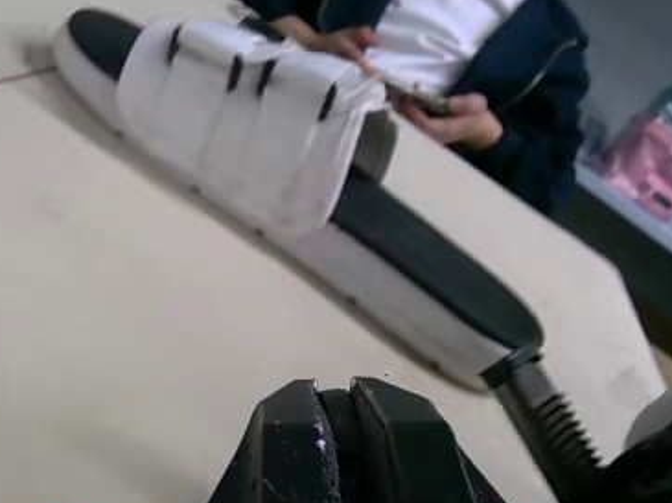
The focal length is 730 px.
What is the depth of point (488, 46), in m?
1.077
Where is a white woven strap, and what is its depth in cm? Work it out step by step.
Location: (256, 116)
Endpoints: (128, 56), (347, 165)
Size in the image = sqrt((347 - 128)^2 + (165 - 56)^2) = 245 px
True size ≈ 10.4 cm
Distance from the camera = focal length * true size / size in the image = 730 * 10.4 / 245 = 31.0 cm
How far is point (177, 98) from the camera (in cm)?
30.5
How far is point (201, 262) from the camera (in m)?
0.285
